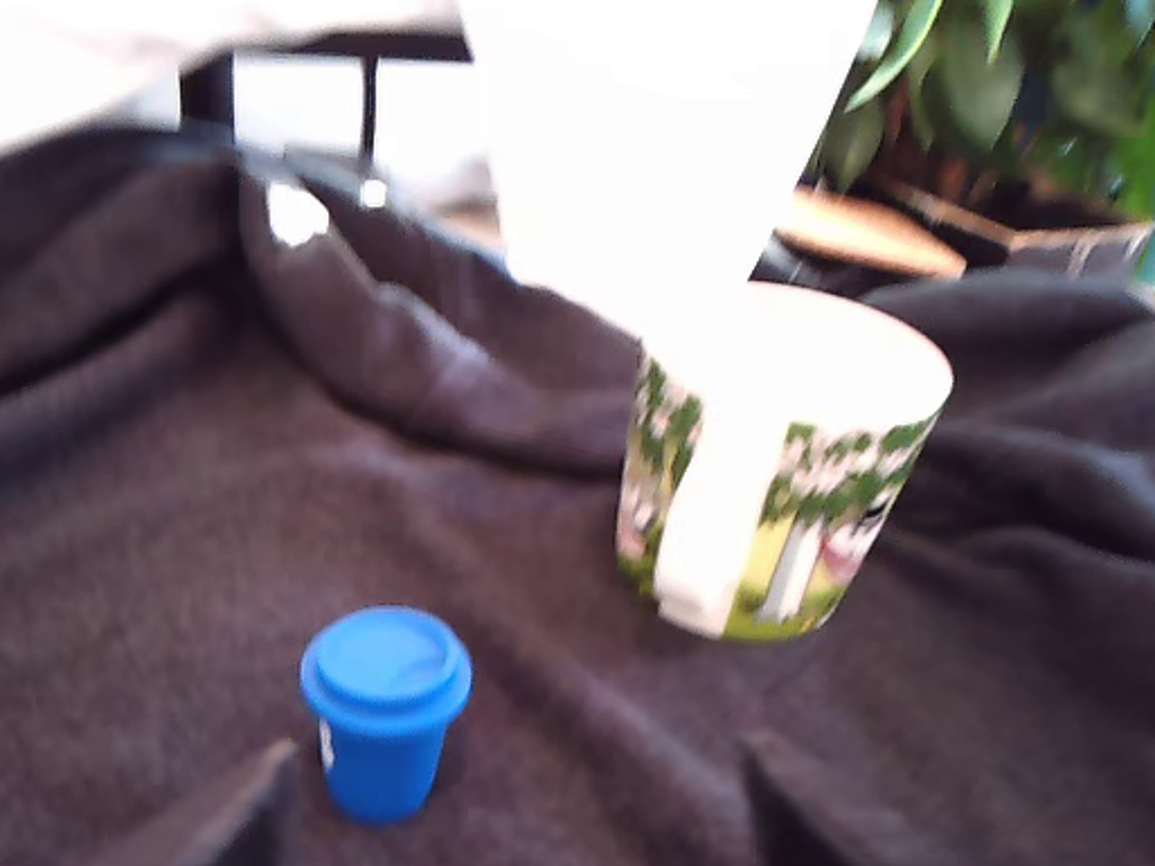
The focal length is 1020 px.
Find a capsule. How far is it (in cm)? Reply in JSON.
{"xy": [383, 709], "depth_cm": 20.0}
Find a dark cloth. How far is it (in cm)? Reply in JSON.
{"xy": [19, 666], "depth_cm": 25.0}
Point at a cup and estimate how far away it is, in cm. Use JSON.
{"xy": [773, 477], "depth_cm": 25.5}
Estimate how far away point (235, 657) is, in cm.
26.1
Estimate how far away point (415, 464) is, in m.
0.348
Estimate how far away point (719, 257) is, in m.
0.410
